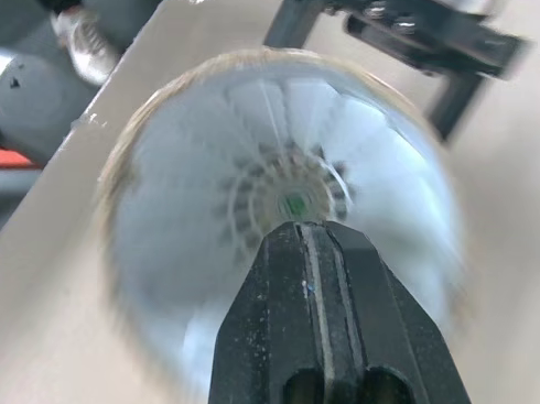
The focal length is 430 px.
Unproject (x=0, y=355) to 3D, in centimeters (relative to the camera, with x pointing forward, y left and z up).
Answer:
(18.1, 11.3, -6.4)

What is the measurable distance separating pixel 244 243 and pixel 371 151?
49mm

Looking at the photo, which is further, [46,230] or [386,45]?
[46,230]

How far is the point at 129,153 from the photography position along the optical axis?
109mm

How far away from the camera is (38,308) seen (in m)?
0.19

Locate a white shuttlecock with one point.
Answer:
(251,151)

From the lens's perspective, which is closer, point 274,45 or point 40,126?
point 274,45

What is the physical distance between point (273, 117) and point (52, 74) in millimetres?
314

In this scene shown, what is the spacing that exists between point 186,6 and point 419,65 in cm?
15.1

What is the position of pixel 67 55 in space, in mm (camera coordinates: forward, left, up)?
(1023, 483, 350)

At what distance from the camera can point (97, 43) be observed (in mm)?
974

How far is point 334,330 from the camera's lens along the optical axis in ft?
0.20

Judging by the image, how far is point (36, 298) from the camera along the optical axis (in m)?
0.19

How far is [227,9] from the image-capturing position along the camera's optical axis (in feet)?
0.79

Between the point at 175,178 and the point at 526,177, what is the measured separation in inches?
7.45

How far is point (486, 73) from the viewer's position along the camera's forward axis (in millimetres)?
131

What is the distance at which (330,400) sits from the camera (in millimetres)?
57

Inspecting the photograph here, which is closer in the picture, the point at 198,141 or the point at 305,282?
the point at 305,282
